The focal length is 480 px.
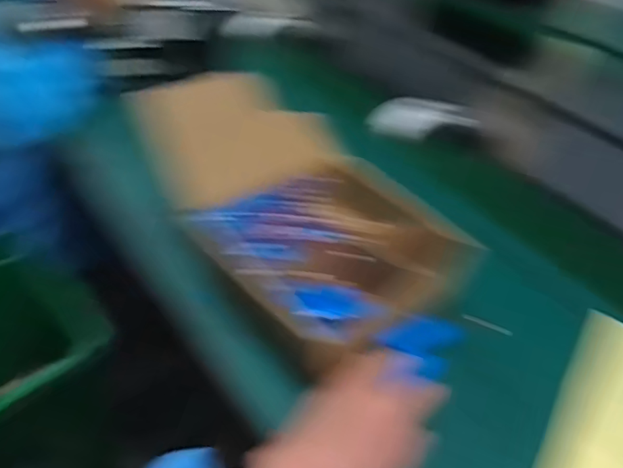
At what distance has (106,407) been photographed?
112.4 cm

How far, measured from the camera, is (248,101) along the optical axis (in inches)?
21.72

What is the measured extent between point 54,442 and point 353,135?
1043 millimetres

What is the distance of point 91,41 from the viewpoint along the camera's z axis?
0.708m

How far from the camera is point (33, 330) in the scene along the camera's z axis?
0.956 m

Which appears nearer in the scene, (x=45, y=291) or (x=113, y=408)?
(x=45, y=291)

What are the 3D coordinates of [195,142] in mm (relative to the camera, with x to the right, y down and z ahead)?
(-129, -102, 533)

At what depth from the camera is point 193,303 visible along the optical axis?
466 mm

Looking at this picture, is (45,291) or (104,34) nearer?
(104,34)

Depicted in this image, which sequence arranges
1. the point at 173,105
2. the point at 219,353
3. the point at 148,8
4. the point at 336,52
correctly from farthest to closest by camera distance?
the point at 336,52 > the point at 148,8 > the point at 173,105 > the point at 219,353

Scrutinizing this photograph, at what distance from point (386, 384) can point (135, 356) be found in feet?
3.052

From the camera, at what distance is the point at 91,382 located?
109.8 cm

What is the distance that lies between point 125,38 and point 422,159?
2.777 feet

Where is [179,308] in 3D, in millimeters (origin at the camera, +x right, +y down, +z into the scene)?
(-131, 74, 475)

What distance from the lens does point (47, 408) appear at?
1.040m

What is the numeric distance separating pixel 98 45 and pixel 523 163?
0.992m

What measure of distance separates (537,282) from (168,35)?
2.028ft

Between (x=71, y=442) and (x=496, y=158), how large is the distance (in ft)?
4.009

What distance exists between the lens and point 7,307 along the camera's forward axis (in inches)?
35.37

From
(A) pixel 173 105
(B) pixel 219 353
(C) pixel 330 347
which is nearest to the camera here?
(C) pixel 330 347

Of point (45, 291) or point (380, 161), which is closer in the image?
point (45, 291)

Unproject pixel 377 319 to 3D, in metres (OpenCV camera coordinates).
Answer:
(0.062, 0.080, 0.448)

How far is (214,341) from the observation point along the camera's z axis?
44.6 cm
